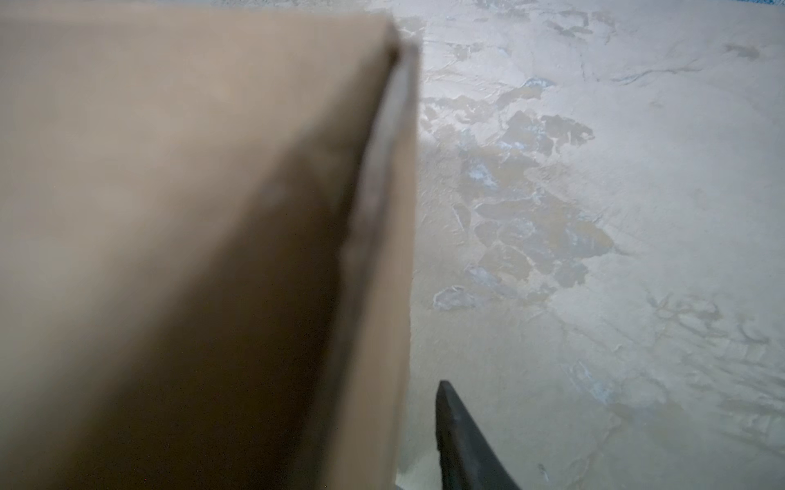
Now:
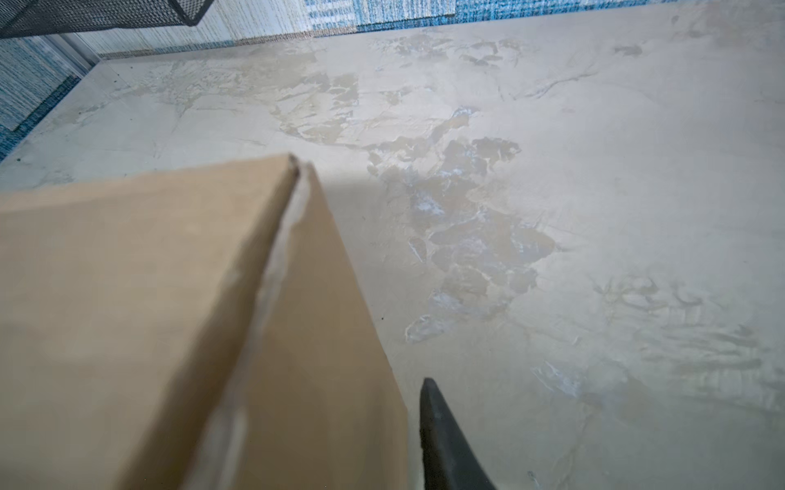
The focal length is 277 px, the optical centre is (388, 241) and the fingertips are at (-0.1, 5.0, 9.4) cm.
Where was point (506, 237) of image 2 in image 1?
[560, 226]
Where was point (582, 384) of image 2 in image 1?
[615, 394]
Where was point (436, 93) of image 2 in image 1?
[510, 57]
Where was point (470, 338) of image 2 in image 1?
[502, 319]
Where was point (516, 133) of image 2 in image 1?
[593, 117]
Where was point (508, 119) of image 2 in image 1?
[586, 100]
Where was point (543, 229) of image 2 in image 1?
[603, 226]
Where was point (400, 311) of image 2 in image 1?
[432, 276]
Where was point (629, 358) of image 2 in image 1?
[673, 380]
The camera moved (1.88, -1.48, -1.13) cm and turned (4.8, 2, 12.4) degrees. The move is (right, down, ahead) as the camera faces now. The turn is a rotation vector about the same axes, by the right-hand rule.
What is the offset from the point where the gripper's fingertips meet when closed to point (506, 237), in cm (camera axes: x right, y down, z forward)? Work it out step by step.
Same point in image 1: (560, 226)
Lens distortion: small
With the camera's turn undone = (560, 226) rotated by (-4.8, -2, -12.4) degrees = (541, 215)
Shift in x = 541 − 506 = 35 px
Pixels from centre = 541 − 388 = 153 px
Depth = (focal length × move right − pixels from centre × move ahead) ÷ shift = (277 × 1.88 − 153 × (-1.13)) ÷ 35 = (520.76 − (-172.89)) ÷ 35 = 693.65 ÷ 35 = 19.8 cm
Right of the camera = (x − centre x) × depth ÷ focal length = (506 − 388) × 19.8 ÷ 277 = 8.4 cm
Down from the camera = (y − centre y) × depth ÷ focal length = (237 − 241) × 19.8 ÷ 277 = -0.3 cm
From the fingertips = (right, down, depth) − fingertips = (8.4, -0.3, 19.8) − (-0.1, 5.0, 9.4) = (8.5, -5.3, 10.4) cm
Between the fingers? no
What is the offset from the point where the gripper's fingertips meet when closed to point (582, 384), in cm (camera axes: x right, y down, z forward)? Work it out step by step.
Same point in image 1: (615, 394)
Lens distortion: small
With the camera's turn undone = (615, 394) rotated by (-4.8, -2, -12.4) degrees = (639, 367)
Shift in x = 639 − 582 = 57 px
Pixels from centre = 639 − 388 = 251 px
Depth = (focal length × move right − pixels from centre × move ahead) ÷ shift = (277 × 1.88 − 251 × (-1.13)) ÷ 57 = (520.76 − (-283.63)) ÷ 57 = 804.39 ÷ 57 = 14.1 cm
Right of the camera ≈ 9.9 cm
Down from the camera ≈ 6.9 cm
From the fingertips = (right, down, depth) − fingertips = (9.9, 6.9, 14.1) − (-0.1, 5.0, 9.4) = (10.0, 1.9, 4.7) cm
Between the fingers? no
